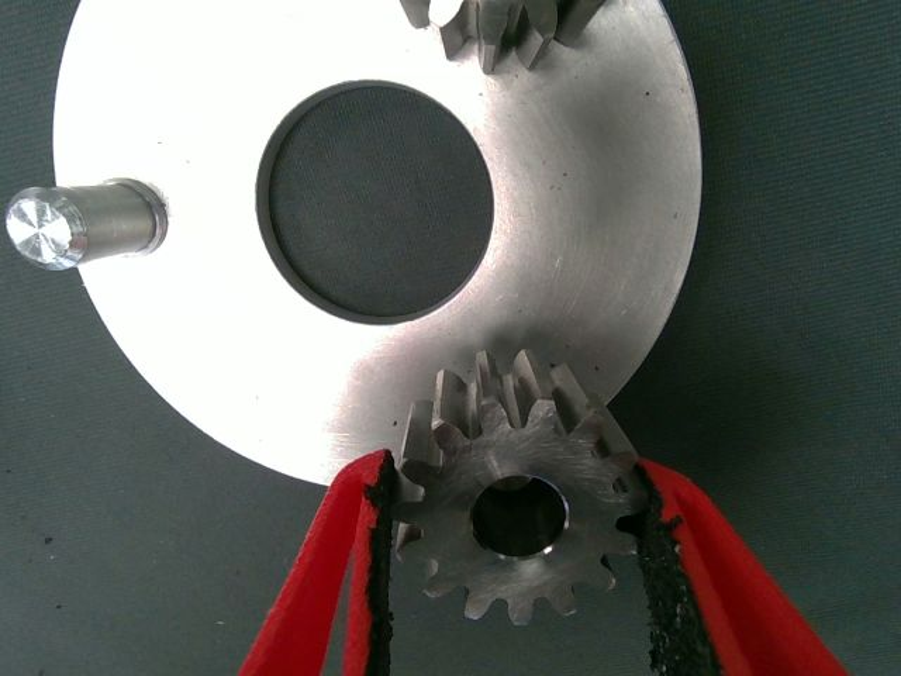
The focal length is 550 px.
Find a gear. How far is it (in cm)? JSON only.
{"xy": [521, 464], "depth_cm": 8.4}
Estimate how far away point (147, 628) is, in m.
0.156
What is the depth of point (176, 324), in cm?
12.2
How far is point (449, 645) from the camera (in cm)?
15.7
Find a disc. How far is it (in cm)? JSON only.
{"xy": [586, 137], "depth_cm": 10.9}
